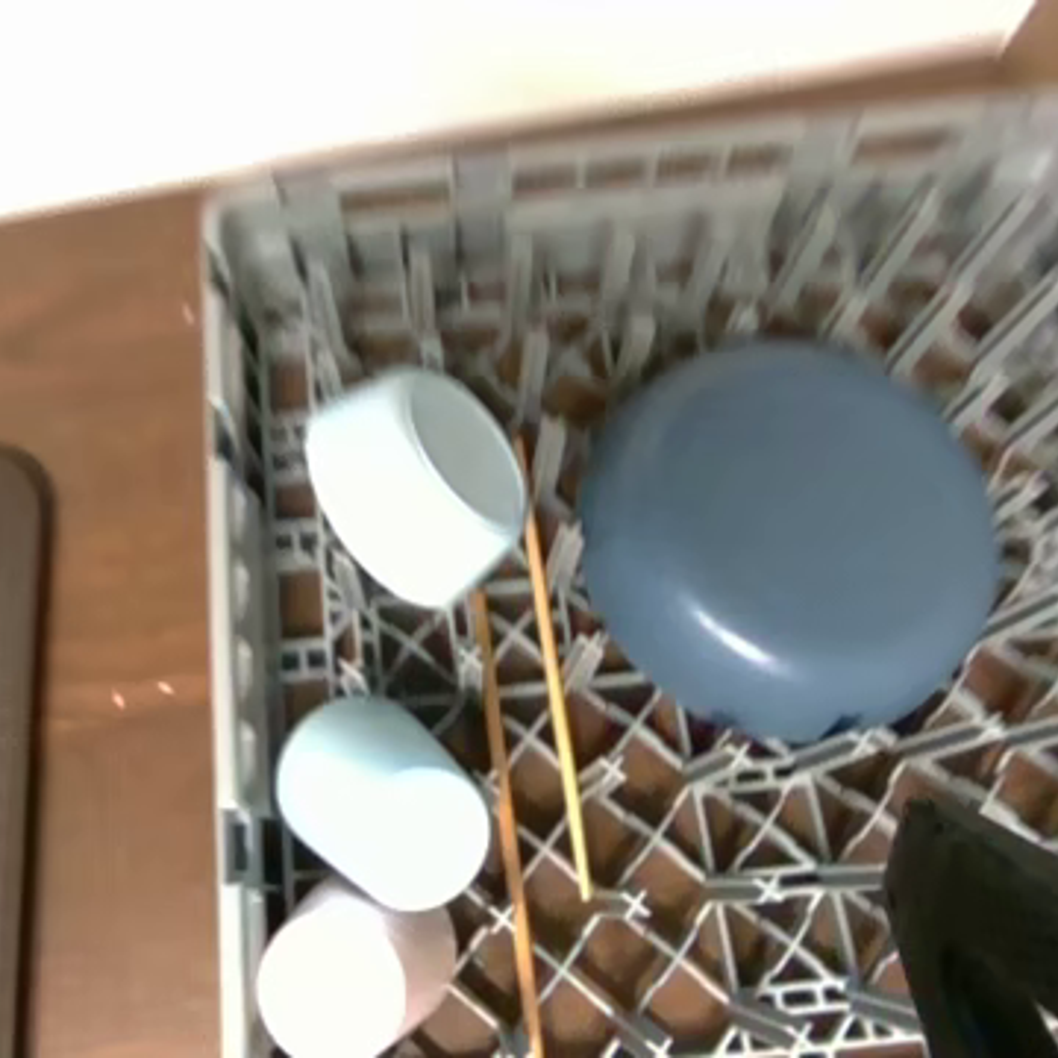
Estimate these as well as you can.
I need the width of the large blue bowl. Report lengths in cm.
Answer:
18.1
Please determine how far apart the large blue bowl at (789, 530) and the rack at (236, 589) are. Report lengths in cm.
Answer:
24.8
